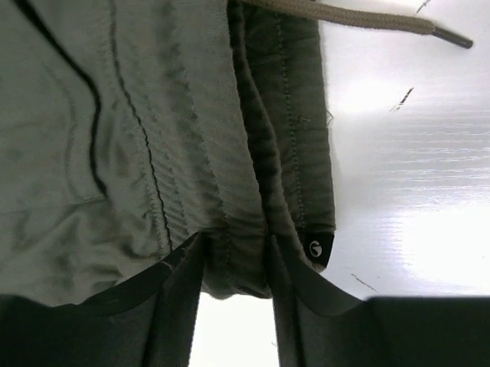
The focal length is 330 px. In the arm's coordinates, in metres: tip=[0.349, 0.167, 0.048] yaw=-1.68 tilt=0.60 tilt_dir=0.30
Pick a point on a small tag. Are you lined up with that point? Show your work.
Small tag: pixel (319, 242)
Going straight down, the gripper lands at: (236, 240)
Error right in the image ≈ 0.037 m
Error up in the image ≈ -0.003 m
Image right, in the arm's axes = (cos(yaw), sin(yaw)) = (cos(-1.68), sin(-1.68)) = (-0.109, -0.994)
Image up, in the arm's axes = (-sin(yaw), cos(yaw)) = (0.994, -0.109)
Move = error right · image right + error up · image up = 0.037 · (-0.109, -0.994) + (-0.003) · (0.994, -0.109) = (-0.007, -0.036) m
Target = tip + move = (0.349, 0.167) + (-0.007, -0.036) = (0.342, 0.131) m
Distance to move = √((-0.007)² + (-0.036)²) = 0.037 m
Lined up (within 0.02 m)? 0.037 ≥ 0.02, so no
